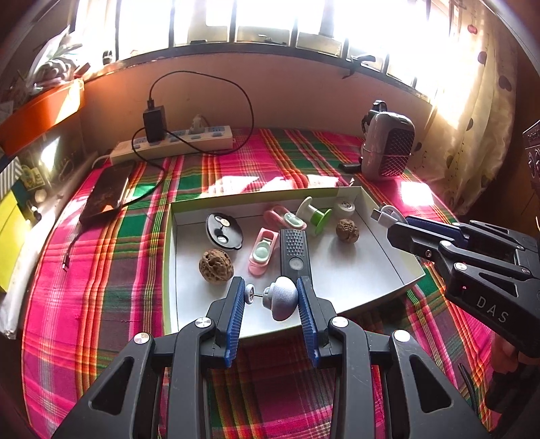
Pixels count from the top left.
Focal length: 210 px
Measure the straight-line distance from pixel (221, 263) to pixel (286, 345). (in inches) A rough figure will do.
Answer: 3
Pixel (380, 138) is how far from pixel (419, 276)? (in inches) A rough figure will do.
Answer: 9
What distance separates pixel (264, 344) from the camera? (in inches) A rough figure will do.
Answer: 6
camera to pixel (419, 276) distance pls
(in inches) A rough figure will do.
Answer: 7
Is pixel (221, 263) less than 2.8 in out from the lens? (yes/no)
Answer: no
Pixel (380, 138) is how far from the camera? (in inches) A rough figure will do.
Answer: 11
How far away does pixel (286, 345) sit from the point where this was shot? (in inches) A rough figure will do.
Answer: 6
Determine whether pixel (335, 227) is located at a distance greater than 7 in from the camera. (yes/no)
Answer: yes
